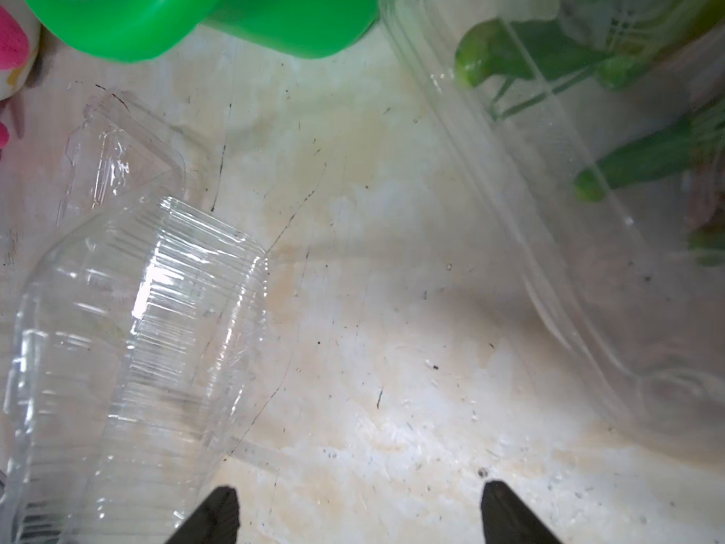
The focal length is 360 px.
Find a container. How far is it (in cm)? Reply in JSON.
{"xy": [124, 26], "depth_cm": 9.2}
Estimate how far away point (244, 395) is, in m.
0.221
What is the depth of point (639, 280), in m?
0.122
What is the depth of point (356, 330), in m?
0.178
